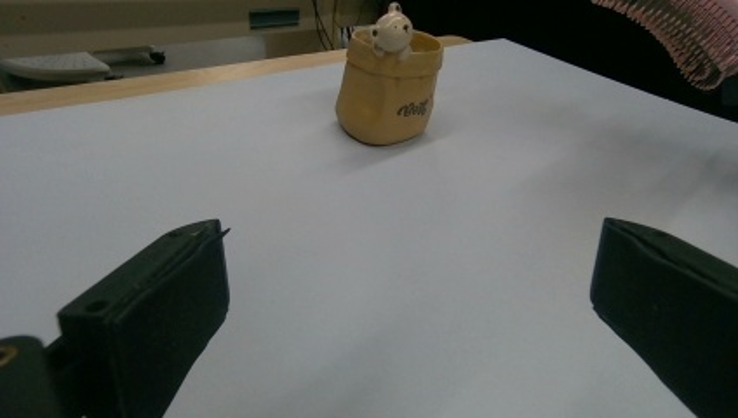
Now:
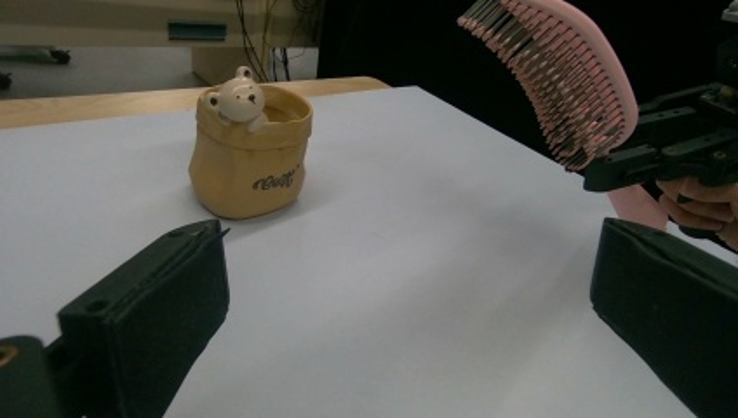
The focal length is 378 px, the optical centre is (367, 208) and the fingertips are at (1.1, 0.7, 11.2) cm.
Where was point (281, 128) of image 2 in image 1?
[422, 57]
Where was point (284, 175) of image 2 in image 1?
[421, 103]
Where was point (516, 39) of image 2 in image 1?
out of view
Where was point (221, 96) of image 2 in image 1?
[381, 28]
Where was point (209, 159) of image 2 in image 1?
[361, 91]
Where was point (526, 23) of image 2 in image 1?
out of view
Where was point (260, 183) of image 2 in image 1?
[403, 110]
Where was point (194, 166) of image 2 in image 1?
[342, 102]
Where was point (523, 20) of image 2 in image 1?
out of view
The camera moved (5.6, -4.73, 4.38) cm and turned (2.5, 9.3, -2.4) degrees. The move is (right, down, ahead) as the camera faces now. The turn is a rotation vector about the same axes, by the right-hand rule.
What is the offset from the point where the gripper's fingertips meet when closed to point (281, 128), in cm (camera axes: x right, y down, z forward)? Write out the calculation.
Match in image 1: (422, 57)
Lens distortion: small
Without the rotation = (422, 57) rotated by (-2.5, -9.3, 2.4) degrees = (366, 79)
Parallax in x = 366 - 281 = 85 px
Pixels from centre = 366 - 367 = -1 px
Depth = (focal length · move right - pixels from centre · move ahead) / parallax = (378 · 5.6 - (-1) · 4.38) / 85 = (2116.8 - (-4.38)) / 85 = 2121.18 / 85 = 25.0 cm
Right of the camera = (x - centre x) · depth / focal length = (281 - 367) · 25.0 / 378 = -5.7 cm
Down from the camera = (y - centre y) · depth / focal length = (128 - 208) · 25.0 / 378 = -5.3 cm
Offset = (right, down, depth) - fingertips = (-5.7, -5.3, 25.0) - (1.1, 0.7, 11.2) = (-6.8, -6.0, 13.8) cm
Is that point where the fingertips would close? no
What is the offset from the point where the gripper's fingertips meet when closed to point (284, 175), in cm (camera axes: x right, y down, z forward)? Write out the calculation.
Match in image 1: (421, 103)
Lens distortion: small
Without the rotation = (421, 103) rotated by (-2.5, -9.3, 2.4) degrees = (363, 123)
Parallax in x = 363 - 284 = 79 px
Pixels from centre = 363 - 367 = -4 px
Depth = (focal length · move right - pixels from centre · move ahead) / parallax = (378 · 5.6 - (-4) · 4.38) / 79 = (2116.8 - (-17.52)) / 79 = 2134.32 / 79 = 27.0 cm
Right of the camera = (x - centre x) · depth / focal length = (284 - 367) · 27.0 / 378 = -5.9 cm
Down from the camera = (y - centre y) · depth / focal length = (175 - 208) · 27.0 / 378 = -2.4 cm
Offset = (right, down, depth) - fingertips = (-5.9, -2.4, 27.0) - (1.1, 0.7, 11.2) = (-7.0, -3.1, 15.8) cm
Is that point where the fingertips would close? no
